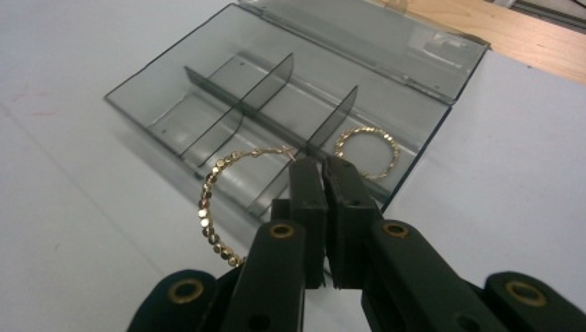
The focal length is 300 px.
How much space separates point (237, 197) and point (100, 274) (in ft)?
0.308

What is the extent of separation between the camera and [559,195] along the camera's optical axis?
0.193 m

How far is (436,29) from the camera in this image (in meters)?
0.272

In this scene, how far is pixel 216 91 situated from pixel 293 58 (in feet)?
0.245

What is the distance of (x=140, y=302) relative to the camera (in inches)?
6.81

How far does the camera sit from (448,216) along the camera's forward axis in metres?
0.190

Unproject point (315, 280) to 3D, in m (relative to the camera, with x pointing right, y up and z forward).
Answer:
(0.006, -0.030, 0.079)

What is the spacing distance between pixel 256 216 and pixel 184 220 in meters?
0.048

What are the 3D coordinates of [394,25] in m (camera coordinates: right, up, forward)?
(0.095, 0.130, 0.277)

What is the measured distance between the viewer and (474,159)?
8.18 inches

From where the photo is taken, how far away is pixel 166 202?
0.664 feet

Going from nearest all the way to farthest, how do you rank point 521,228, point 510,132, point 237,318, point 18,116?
point 237,318 → point 521,228 → point 510,132 → point 18,116

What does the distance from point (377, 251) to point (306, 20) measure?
0.890ft

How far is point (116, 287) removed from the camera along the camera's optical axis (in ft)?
0.582

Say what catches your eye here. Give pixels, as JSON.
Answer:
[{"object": "hoop earring", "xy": [366, 151]}]

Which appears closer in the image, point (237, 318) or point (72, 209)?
point (237, 318)

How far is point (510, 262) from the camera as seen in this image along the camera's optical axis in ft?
0.574

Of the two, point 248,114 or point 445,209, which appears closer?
point 445,209
